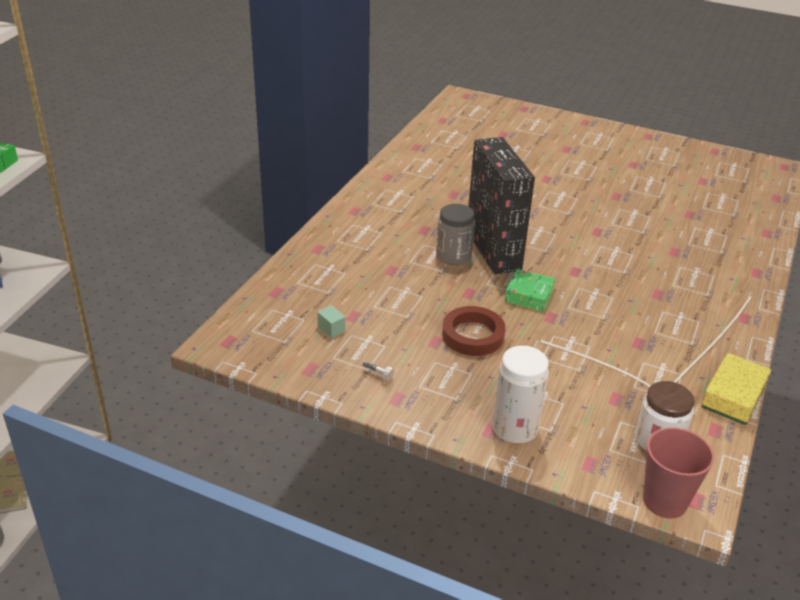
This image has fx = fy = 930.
> Does the gap between the lens and the cup at (677, 456) exceed 0.64 m? True or false?
True.
> Has the jar at (455, 234) got more than 3.1 m of space between it and the camera? True or false?
False.
> Checking: how far is the block at (331, 321) from my camera right now (meters)?
1.61 m.
> how far away is the bolt at (384, 372) from the camera in this shot
(Unit: meters)
1.53 m.
